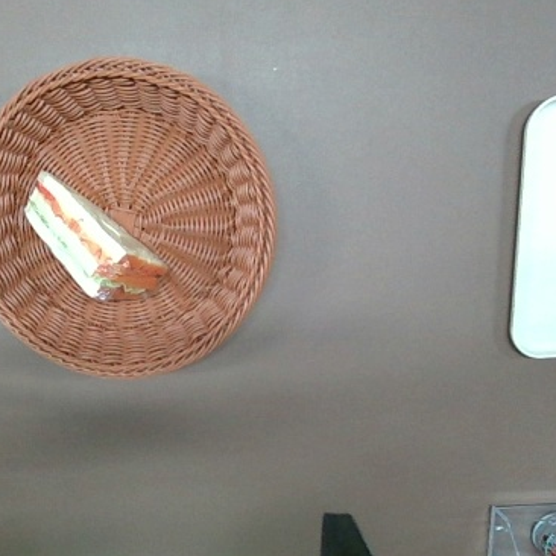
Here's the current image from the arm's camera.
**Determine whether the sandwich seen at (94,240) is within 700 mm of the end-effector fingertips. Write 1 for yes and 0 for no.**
1

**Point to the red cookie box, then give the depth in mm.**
no red cookie box visible

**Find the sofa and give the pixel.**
not in frame

